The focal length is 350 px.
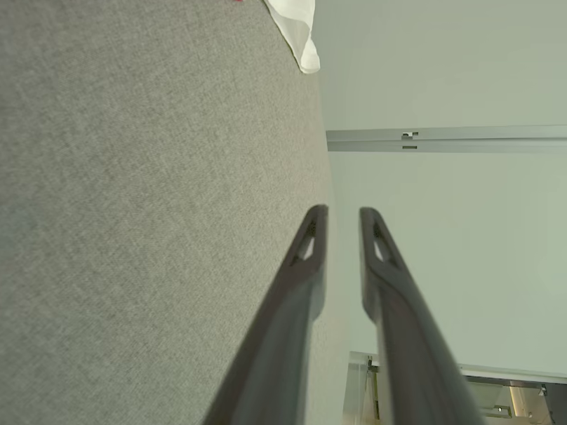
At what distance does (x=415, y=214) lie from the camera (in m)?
0.880

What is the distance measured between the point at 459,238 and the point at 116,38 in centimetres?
94.3

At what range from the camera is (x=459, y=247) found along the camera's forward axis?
0.902 meters

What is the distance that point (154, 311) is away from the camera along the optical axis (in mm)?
150

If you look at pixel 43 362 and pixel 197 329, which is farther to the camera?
pixel 197 329

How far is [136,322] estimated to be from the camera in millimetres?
143

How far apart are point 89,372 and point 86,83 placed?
3.92 inches

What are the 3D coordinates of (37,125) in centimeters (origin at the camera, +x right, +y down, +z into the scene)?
(-6.8, -2.4, 10.1)

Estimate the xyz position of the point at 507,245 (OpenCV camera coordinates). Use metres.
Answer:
(0.599, 0.089, 0.847)

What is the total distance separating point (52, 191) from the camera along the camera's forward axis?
0.353 feet

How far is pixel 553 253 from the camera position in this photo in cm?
81.6

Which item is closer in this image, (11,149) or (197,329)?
(11,149)

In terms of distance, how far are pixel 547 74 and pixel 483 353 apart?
3.272 ft

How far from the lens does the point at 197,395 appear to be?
0.185 metres

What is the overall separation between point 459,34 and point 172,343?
0.691 meters

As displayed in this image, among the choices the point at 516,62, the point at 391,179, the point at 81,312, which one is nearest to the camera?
the point at 81,312

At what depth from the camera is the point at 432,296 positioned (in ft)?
3.457
